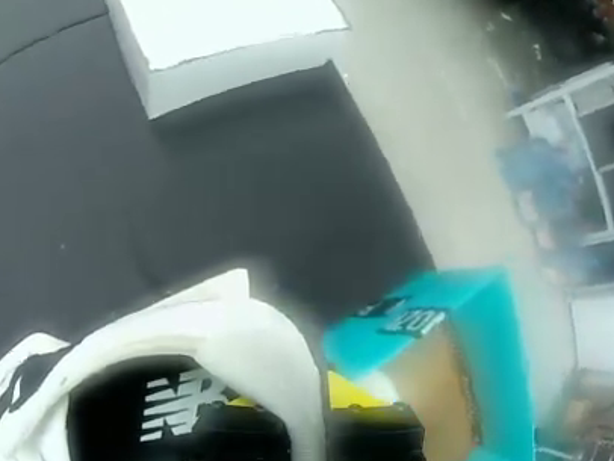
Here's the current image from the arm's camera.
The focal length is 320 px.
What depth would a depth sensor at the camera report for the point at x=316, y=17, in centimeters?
Approximately 37.4 cm.
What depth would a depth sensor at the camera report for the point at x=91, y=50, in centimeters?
Approximately 34.2 cm.
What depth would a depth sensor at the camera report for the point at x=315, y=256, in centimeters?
Approximately 41.8 cm.
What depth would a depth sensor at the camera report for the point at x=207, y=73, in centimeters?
Approximately 34.2 cm.
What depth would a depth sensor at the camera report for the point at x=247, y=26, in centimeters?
Approximately 33.1 cm.
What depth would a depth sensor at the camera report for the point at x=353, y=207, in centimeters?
Approximately 45.2 cm.
